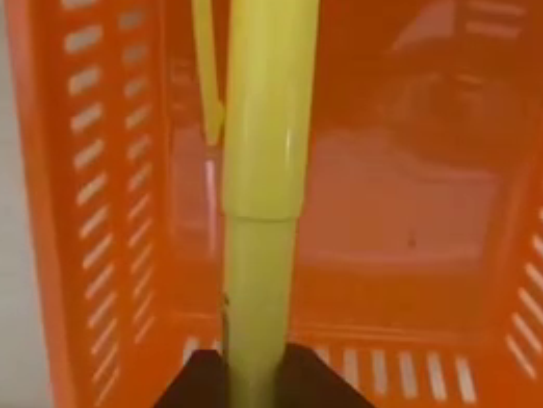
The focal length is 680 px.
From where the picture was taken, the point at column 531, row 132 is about 6.4 inches away.
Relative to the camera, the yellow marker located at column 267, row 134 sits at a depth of 3.5 inches.
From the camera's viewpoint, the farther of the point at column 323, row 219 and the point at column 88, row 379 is the point at column 323, row 219.
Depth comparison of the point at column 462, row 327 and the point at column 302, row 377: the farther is the point at column 462, row 327.
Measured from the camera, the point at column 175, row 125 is 6.5 inches away.
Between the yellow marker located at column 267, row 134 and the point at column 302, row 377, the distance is 1.3 inches.
